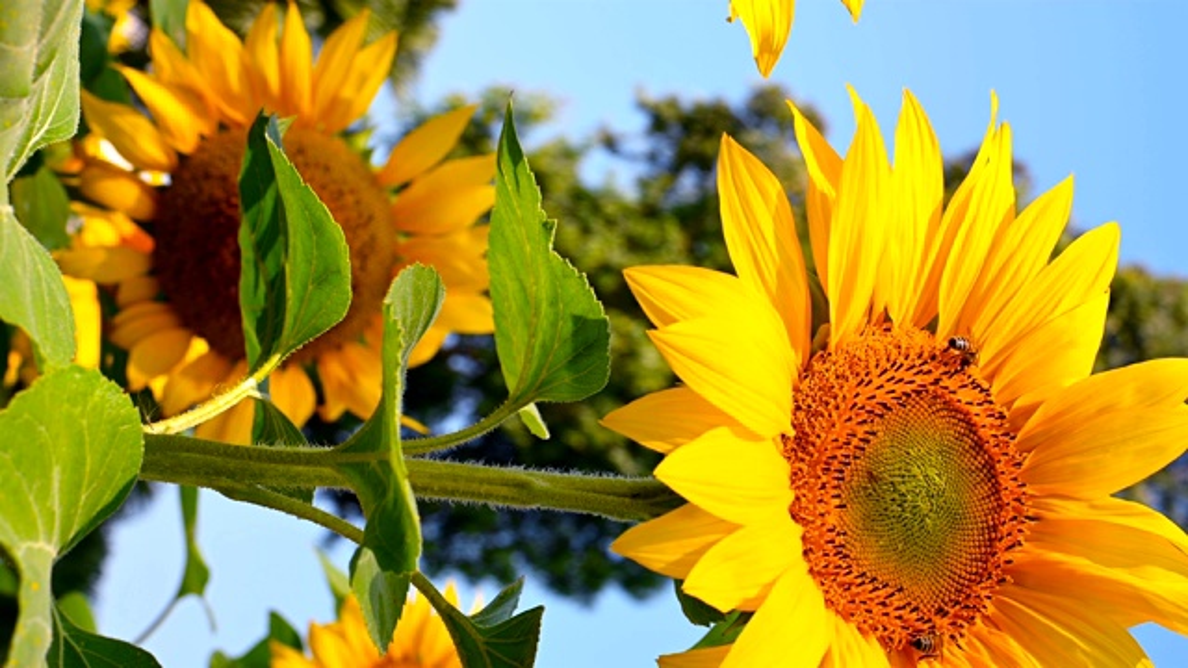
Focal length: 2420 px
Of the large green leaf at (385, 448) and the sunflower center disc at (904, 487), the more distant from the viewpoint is the sunflower center disc.
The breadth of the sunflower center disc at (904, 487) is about 4.4 inches.
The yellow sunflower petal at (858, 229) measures 0.7 inches across.
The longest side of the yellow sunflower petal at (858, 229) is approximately 3.2 inches.
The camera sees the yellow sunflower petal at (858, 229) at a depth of 33.1 inches.
